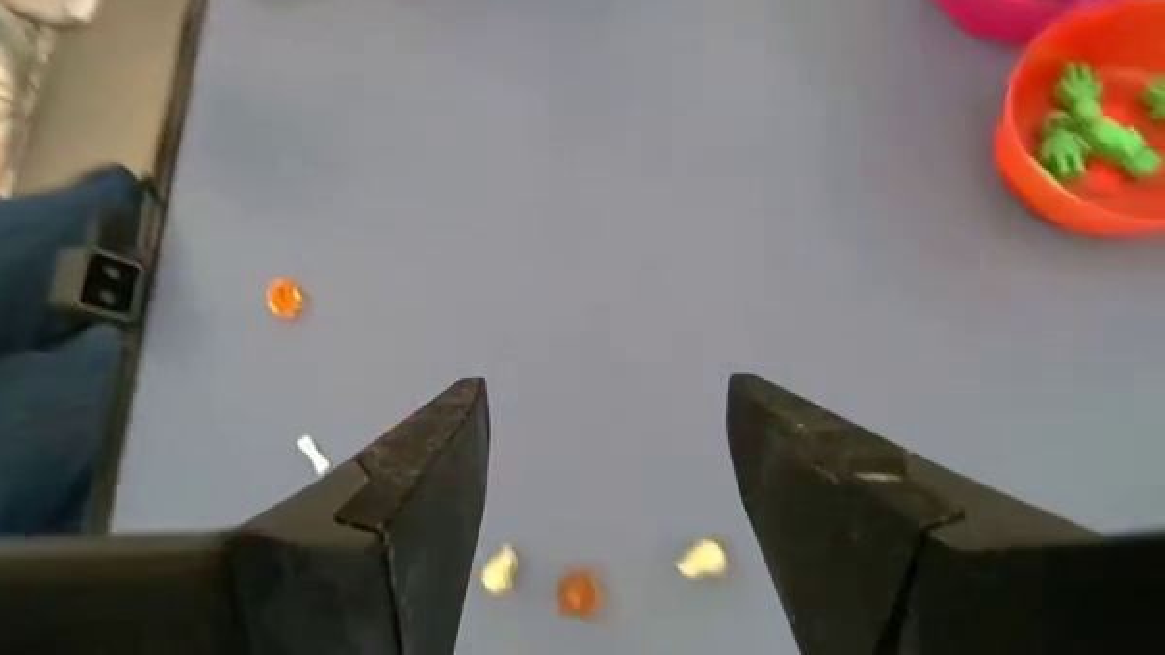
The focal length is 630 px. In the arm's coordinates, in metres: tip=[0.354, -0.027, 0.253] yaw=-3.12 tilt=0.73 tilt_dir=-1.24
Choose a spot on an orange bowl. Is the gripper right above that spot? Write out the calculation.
Orange bowl: pixel (1108, 35)
Going straight down, the gripper lands at: (689, 481)
Error right in the picture ≈ 0.225 m
Error up in the picture ≈ 0.212 m
Picture right, in the arm's axes = (cos(yaw), sin(yaw)) = (cos(-3.12), sin(-3.12)) = (-1.000, -0.022)
Picture up, in the arm's axes = (-sin(yaw), cos(yaw)) = (0.022, -1.000)
Move = error right * picture right + error up * picture up = 0.225 * (-1.000, -0.022) + 0.212 * (0.022, -1.000) = (-0.220, -0.217) m
Goal = tip + move = (0.354, -0.027) + (-0.220, -0.217) = (0.134, -0.244) m
Distance to move = sqrt((-0.220)^2 + (-0.217)^2) = 0.309 m
Lined up (within 0.02 m)? 0.309 >= 0.02, so no
